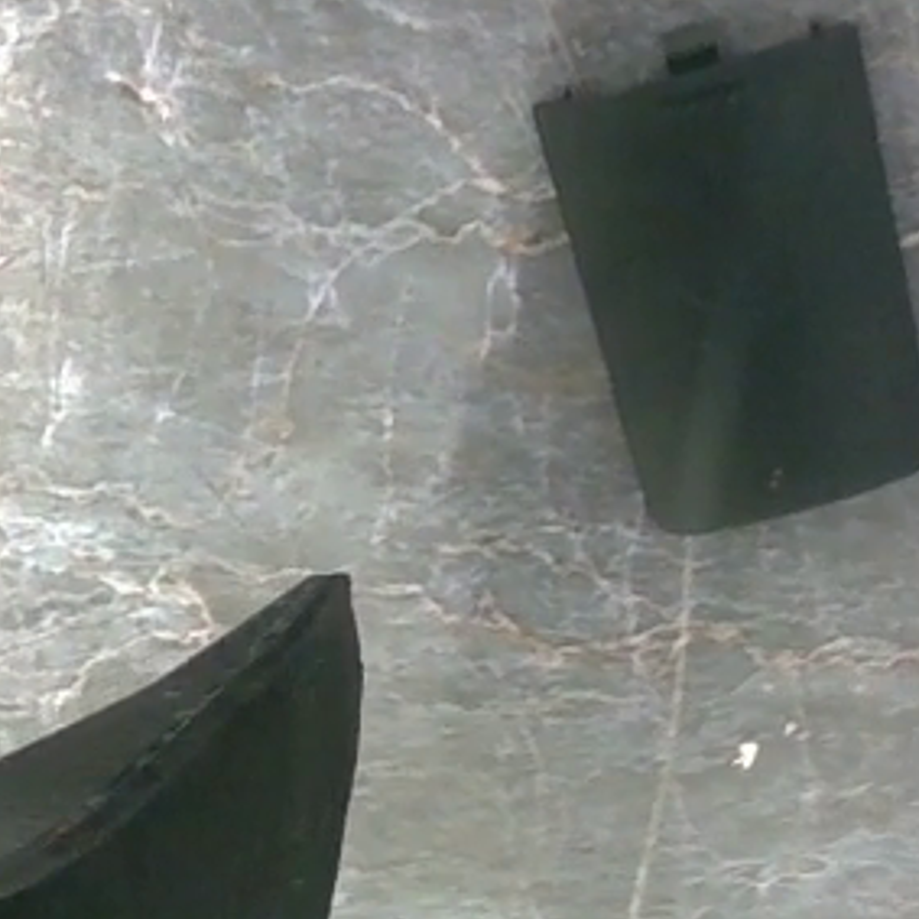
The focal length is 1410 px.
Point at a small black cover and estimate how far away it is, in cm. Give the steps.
Pixel: (722, 180)
Edges: (686, 35), (804, 507)
Apparent size = sqrt((804 - 686)**2 + (507 - 35)**2) = 487 px
Actual size ~ 5.8 cm
Distance = focal length * actual size / apparent size = 1410 * 5.8 / 487 = 16.8 cm
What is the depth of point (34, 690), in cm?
18.3
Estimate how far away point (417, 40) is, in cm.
15.9
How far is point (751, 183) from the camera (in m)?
0.162
